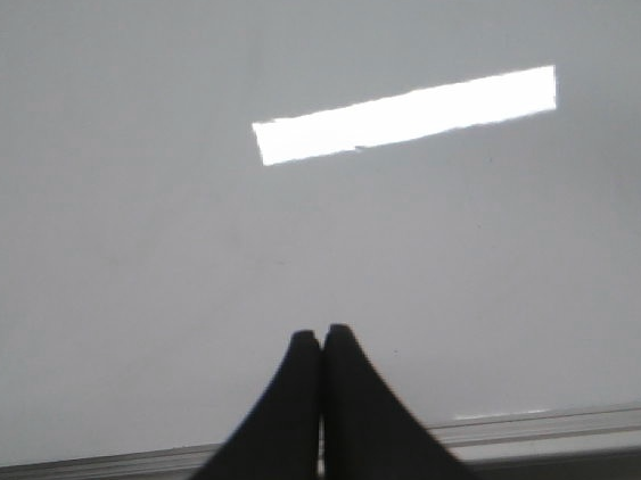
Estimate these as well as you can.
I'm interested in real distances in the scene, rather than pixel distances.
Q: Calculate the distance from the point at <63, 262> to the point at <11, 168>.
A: ~7.1 cm
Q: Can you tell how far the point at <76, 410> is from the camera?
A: ~29.6 cm
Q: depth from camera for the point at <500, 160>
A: ~29.6 cm
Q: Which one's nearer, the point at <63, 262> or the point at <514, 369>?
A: the point at <514, 369>
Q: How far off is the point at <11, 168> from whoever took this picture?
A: ~33.8 cm
